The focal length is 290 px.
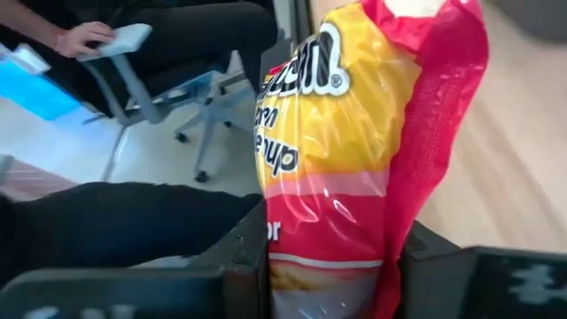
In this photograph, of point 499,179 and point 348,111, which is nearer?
point 348,111

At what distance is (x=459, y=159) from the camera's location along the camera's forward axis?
154 mm

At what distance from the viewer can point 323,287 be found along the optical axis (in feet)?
0.225

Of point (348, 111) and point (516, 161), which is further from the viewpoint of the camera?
point (516, 161)

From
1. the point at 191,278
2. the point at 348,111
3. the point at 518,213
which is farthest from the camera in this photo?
the point at 518,213

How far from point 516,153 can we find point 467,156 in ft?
0.069

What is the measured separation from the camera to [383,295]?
72 millimetres

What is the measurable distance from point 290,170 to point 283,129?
0.010m

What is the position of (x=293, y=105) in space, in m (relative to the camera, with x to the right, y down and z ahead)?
(0.002, -0.013, 0.071)

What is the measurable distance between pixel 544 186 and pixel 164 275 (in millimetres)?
163

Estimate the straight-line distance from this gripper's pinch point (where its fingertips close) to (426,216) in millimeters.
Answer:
71

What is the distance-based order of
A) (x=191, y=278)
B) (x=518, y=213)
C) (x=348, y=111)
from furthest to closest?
(x=518, y=213)
(x=348, y=111)
(x=191, y=278)

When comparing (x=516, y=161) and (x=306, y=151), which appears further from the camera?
(x=516, y=161)

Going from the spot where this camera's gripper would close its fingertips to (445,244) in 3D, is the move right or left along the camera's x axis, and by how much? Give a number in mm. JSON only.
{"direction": "right", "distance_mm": 27}

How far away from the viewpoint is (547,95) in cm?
15.4

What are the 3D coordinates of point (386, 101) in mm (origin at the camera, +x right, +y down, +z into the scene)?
(23, -13, 63)

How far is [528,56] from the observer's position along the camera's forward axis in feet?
0.573

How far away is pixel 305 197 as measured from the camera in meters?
0.068

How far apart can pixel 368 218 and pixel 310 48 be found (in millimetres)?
43

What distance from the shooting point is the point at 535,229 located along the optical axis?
0.399ft

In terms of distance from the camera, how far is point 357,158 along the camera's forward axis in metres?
0.064

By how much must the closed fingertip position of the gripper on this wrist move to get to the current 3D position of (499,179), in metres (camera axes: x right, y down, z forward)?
(0.095, -0.009, 0.030)

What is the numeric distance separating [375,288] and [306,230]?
0.024m

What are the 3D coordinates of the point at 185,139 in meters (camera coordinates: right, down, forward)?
(-0.519, -0.110, 1.525)

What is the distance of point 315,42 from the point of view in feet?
0.229

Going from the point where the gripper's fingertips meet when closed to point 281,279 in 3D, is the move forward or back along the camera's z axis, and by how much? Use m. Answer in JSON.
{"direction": "back", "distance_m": 0.038}
